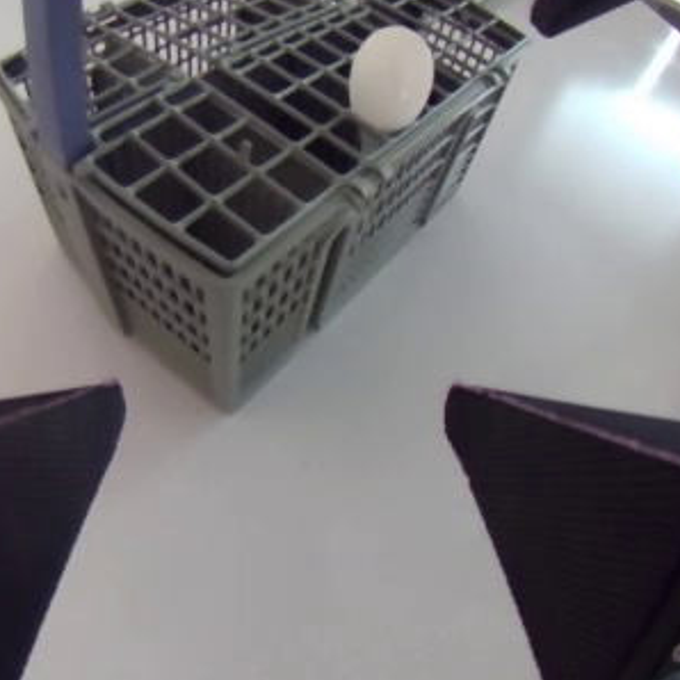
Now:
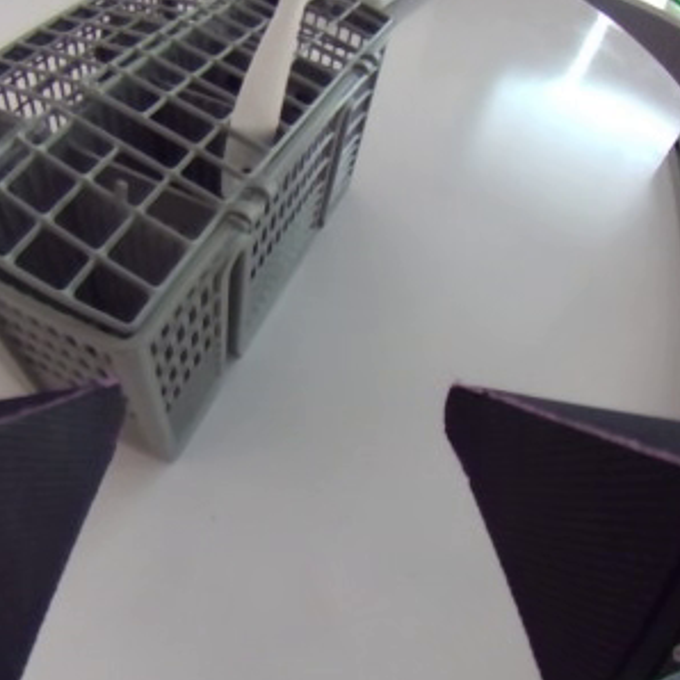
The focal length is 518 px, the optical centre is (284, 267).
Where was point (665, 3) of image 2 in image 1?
out of view
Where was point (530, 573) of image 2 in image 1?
on the gripper
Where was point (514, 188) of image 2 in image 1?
[589, 189]
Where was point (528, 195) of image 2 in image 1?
[601, 197]
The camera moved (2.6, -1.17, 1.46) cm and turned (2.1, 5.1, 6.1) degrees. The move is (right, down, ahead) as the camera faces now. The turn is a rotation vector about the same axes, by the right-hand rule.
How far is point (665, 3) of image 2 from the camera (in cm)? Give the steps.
Same point in image 1: out of view, so can't triangulate
Depth ≈ 93.8 cm
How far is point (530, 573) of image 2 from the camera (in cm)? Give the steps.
Same point in image 1: it moves with the camera, so can't triangulate
Depth ≈ 6.9 cm
